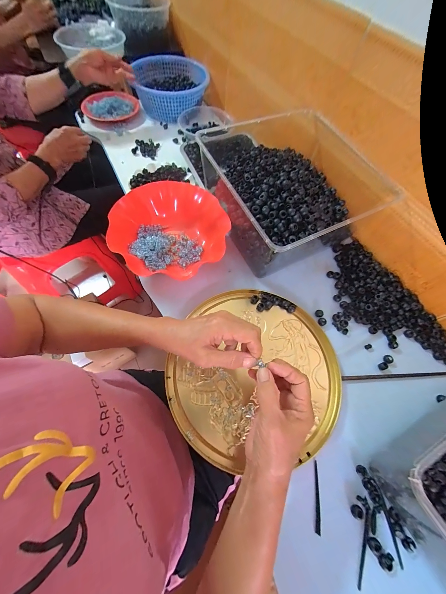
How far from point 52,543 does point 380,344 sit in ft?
1.667

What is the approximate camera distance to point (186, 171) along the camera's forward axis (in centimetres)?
68.1

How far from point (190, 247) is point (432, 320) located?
20.00 inches

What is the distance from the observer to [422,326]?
0.436 m

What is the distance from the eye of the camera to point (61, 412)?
18.1 centimetres

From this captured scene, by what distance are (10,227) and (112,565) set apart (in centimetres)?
77.1

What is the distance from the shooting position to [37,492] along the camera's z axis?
0.143m

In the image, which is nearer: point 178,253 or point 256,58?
point 178,253

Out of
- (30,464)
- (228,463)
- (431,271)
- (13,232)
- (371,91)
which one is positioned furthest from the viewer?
(13,232)

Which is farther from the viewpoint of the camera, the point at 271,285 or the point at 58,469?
the point at 271,285

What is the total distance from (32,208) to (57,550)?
79.6 cm

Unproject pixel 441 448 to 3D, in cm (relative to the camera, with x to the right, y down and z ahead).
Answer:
(23.4, 16.2, 23.7)

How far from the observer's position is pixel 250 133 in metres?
0.737

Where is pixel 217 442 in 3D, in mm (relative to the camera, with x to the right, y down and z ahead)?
(-9, 225, 342)

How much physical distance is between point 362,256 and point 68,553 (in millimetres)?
595

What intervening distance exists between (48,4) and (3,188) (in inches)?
31.29

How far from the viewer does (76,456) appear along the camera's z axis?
174 mm

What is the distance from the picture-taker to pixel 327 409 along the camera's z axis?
0.369m

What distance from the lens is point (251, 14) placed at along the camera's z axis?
0.537 m

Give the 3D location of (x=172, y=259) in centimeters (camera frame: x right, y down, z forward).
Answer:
(-10.6, -7.8, 46.1)

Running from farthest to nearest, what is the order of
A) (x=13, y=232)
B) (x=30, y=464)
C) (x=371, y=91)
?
(x=13, y=232), (x=371, y=91), (x=30, y=464)

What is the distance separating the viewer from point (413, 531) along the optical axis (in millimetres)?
300

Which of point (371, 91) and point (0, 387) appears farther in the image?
point (371, 91)
